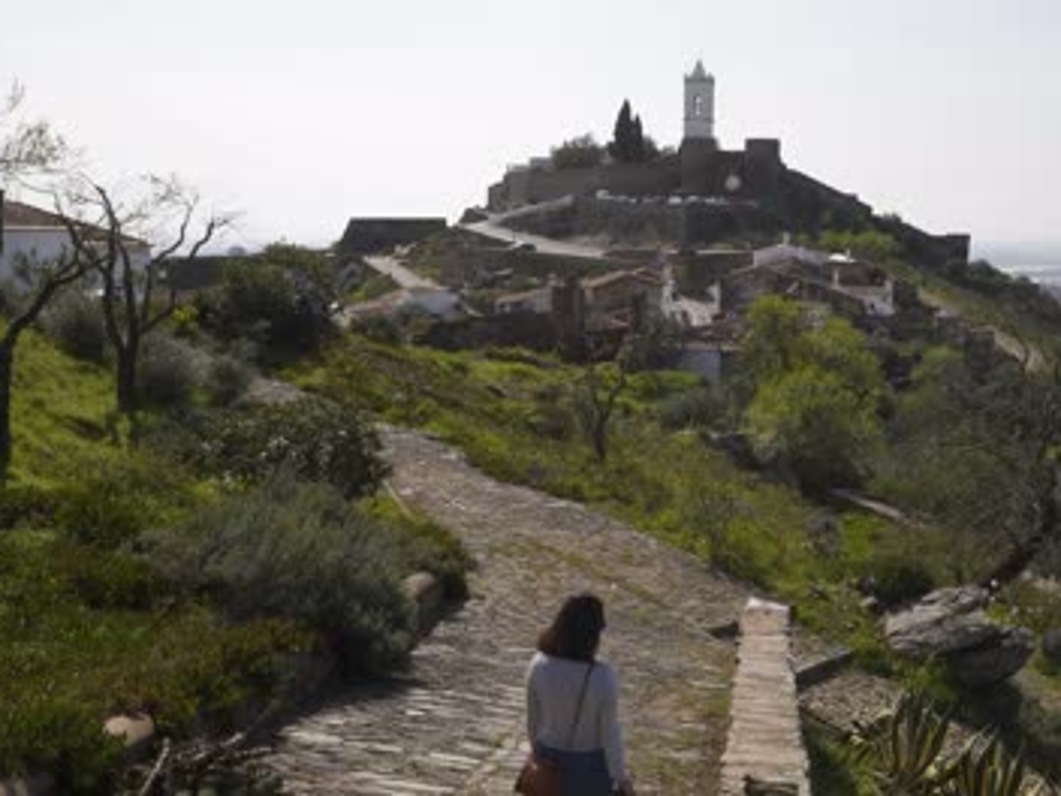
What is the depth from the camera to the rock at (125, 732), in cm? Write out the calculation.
Edges: (103, 729), (155, 731)
True span parallel to the image plane ~ 25.3 cm
Span in the image = sqrt((155 - 103)**2 + (731 - 729)**2) = 52 px
Focal length ~ 1460 px
Distance from the camera = focal length * true span / span in the image = 1460 * 25.3 / 52 = 710.3 cm
